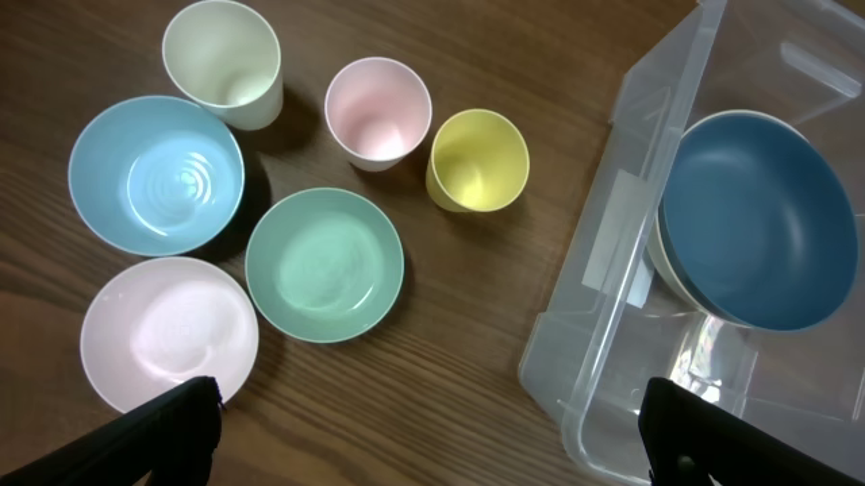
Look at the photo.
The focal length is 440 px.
Question: Would the fingertips undershoot the level of the light blue bowl at 157,159 were the gripper moved 20 centimeters forward along its axis? Yes or no?
Answer: yes

Question: Compared to the light blue bowl at 157,159, is the container at 764,56 down or up on screen?
Answer: up

Question: Which direction on screen, down or up, brings the pink bowl at 169,331 to the container at 764,56?
Answer: up

